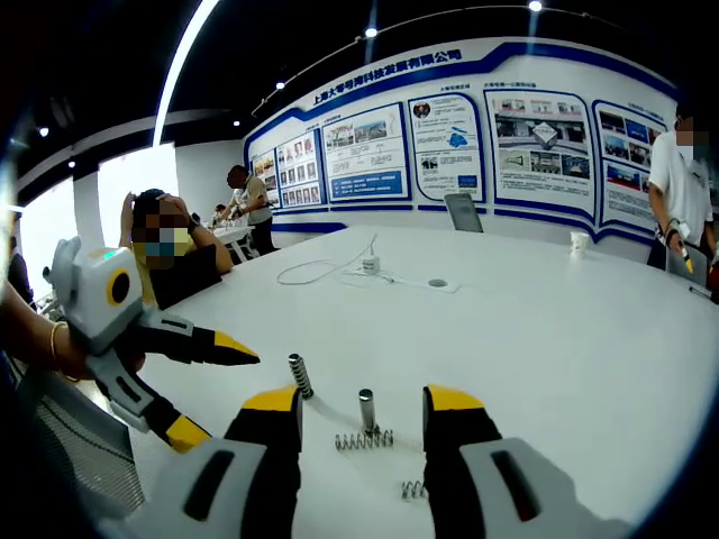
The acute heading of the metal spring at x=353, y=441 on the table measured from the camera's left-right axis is 0°.
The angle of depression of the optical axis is 19°.
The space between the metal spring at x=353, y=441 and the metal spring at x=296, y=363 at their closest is 61 mm.
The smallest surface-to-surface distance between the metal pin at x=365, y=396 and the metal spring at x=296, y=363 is 74 mm.
